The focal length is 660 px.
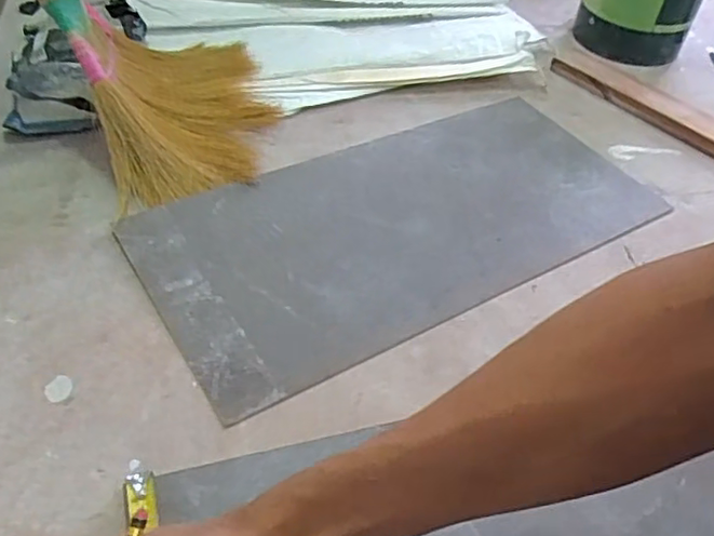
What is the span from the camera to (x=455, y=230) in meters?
0.69

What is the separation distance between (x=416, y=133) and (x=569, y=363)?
1.778 ft

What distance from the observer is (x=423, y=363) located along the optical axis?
1.872 ft

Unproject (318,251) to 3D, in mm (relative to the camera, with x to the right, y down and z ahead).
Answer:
(-38, -16, 649)

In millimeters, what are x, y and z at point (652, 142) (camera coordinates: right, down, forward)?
(370, -157, 829)

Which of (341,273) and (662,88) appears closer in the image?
(341,273)

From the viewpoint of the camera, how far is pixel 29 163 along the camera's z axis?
69.3 centimetres

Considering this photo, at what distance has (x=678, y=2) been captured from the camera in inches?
36.02

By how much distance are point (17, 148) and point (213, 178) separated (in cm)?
21.4

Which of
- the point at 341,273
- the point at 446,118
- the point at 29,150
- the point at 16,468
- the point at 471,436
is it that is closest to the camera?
the point at 471,436

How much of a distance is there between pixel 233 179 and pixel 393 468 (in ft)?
1.46

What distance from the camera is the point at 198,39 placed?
0.89 metres

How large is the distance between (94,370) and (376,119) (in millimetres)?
457

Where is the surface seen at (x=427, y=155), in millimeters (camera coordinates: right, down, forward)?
(82, -132, 775)

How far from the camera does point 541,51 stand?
0.96m

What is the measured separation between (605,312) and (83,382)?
15.79 inches

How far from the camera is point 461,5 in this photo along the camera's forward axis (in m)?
1.02

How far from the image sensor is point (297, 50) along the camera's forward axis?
88.6 centimetres

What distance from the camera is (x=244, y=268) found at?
62.3 centimetres

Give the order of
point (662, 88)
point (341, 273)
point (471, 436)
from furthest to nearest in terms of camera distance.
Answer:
point (662, 88) → point (341, 273) → point (471, 436)

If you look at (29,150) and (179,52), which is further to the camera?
(179,52)

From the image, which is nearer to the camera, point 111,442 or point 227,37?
point 111,442

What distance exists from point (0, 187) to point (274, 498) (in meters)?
0.51
